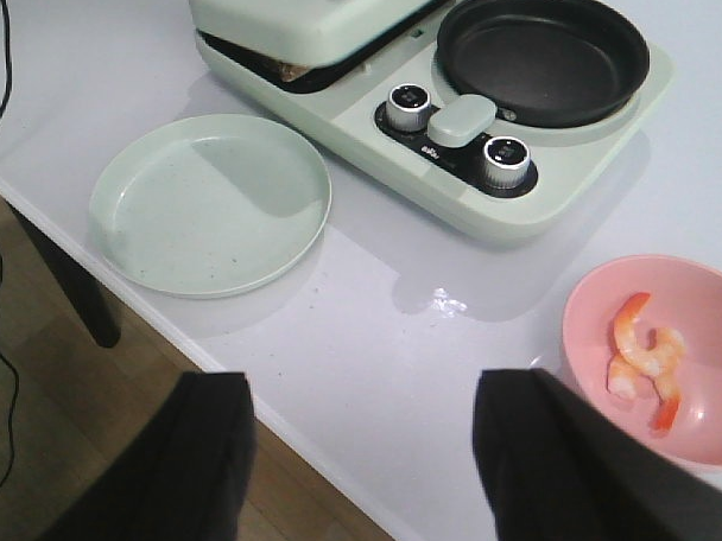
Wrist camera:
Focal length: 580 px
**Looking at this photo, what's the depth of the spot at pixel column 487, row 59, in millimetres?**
approximately 494 mm

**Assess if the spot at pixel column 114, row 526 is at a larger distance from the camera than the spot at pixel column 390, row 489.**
nope

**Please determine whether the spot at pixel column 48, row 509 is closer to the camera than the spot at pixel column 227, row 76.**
nope

